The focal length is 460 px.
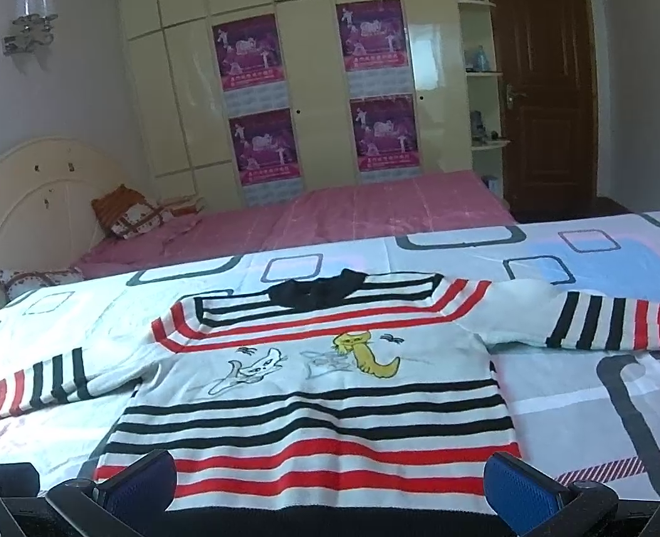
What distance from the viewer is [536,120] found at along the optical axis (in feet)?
10.374

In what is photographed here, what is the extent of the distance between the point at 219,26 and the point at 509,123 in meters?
2.094

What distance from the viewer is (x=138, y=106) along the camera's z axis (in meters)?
2.712

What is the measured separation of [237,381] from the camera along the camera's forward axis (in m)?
0.536

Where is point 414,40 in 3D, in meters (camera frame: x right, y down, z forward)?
(0.505, -1.410, 2.592)

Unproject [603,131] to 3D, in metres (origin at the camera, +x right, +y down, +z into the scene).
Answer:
(2.126, -1.162, 3.135)

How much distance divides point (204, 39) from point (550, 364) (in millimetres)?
2793

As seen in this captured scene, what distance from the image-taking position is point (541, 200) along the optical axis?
3.370 meters

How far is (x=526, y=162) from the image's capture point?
3.272 m

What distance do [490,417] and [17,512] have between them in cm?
41.8

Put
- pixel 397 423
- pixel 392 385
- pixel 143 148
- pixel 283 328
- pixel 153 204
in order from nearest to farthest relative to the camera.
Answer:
pixel 397 423, pixel 392 385, pixel 283 328, pixel 153 204, pixel 143 148

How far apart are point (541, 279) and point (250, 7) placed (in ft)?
8.461

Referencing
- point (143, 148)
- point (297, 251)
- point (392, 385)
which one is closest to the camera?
point (392, 385)

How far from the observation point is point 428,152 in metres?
2.860

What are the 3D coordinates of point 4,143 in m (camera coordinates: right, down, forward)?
(-1.320, -0.573, 1.539)

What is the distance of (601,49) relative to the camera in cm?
289.0

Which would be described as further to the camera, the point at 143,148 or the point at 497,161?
the point at 497,161

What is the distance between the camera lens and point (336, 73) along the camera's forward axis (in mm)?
2680

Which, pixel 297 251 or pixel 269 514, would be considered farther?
pixel 297 251

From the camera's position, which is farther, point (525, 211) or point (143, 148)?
point (525, 211)

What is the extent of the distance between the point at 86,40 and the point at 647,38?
3.436m

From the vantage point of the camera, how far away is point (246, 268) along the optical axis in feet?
2.899

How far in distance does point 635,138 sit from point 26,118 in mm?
3677
